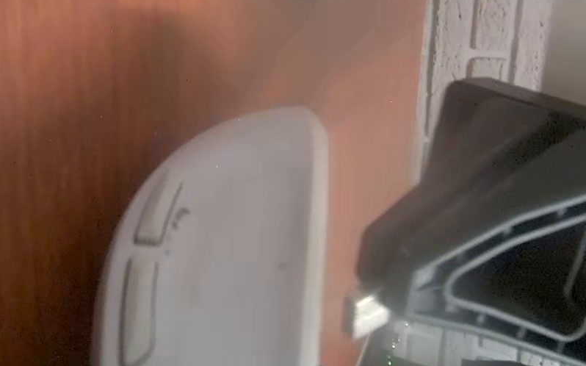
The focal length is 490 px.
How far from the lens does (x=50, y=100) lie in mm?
78

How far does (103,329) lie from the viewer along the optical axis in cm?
7.6

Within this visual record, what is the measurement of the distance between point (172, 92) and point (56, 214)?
0.040 meters

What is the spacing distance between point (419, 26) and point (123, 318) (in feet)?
1.850

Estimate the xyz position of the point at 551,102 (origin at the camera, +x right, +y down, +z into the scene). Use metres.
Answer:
(0.084, -0.027, 0.182)

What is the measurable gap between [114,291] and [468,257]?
0.102m

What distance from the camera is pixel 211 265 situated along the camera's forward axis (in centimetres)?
8.0

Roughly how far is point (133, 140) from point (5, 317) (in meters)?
0.040

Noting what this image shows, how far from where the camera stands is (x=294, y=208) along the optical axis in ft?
0.285

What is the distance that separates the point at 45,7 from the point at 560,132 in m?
0.162

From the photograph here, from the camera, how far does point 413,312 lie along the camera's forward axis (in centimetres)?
14.6

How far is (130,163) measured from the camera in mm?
103

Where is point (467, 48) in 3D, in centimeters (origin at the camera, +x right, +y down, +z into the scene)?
(21.5, -16.3, 66.7)

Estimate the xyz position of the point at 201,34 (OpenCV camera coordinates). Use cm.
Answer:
(-2.3, -3.5, 12.0)

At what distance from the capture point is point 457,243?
0.473ft

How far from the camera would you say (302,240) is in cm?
8.4

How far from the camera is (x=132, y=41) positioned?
3.75 inches

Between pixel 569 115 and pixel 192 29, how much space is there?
0.408 feet
